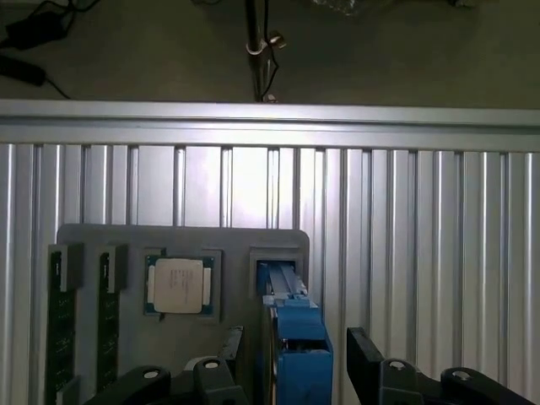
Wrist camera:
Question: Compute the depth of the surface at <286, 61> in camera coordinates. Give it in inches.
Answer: approximately 43.5 in

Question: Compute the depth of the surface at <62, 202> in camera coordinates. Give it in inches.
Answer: approximately 10.8 in

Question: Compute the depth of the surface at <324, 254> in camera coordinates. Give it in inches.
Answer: approximately 10.9 in

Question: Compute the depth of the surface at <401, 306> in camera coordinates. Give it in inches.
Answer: approximately 11.0 in

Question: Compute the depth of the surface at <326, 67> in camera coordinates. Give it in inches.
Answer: approximately 43.6 in

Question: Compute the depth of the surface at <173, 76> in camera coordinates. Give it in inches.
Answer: approximately 43.6 in

